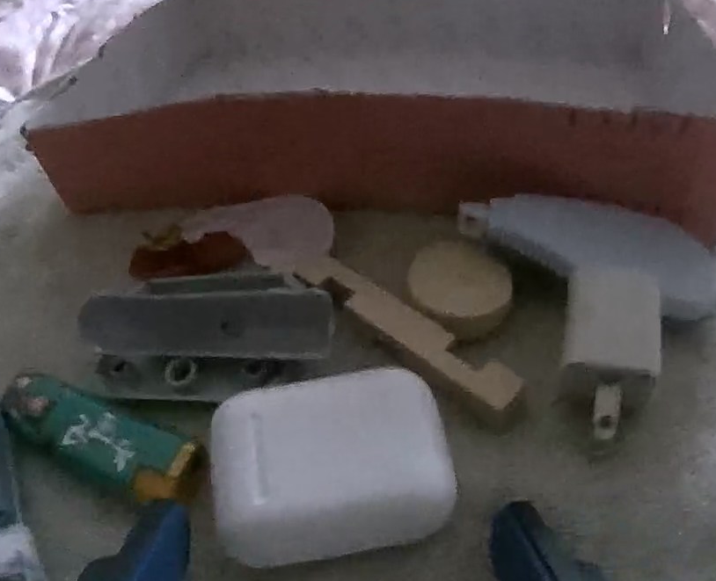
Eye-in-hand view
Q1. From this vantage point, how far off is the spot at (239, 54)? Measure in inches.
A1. 12.7 inches.

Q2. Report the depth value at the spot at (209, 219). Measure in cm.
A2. 19.8 centimetres.

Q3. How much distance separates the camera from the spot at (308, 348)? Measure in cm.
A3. 14.1 centimetres.

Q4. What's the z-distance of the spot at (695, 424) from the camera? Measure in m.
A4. 0.123 metres.

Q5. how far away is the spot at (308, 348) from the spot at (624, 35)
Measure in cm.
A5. 26.2 centimetres.

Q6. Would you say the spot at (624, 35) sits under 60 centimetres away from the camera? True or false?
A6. True.

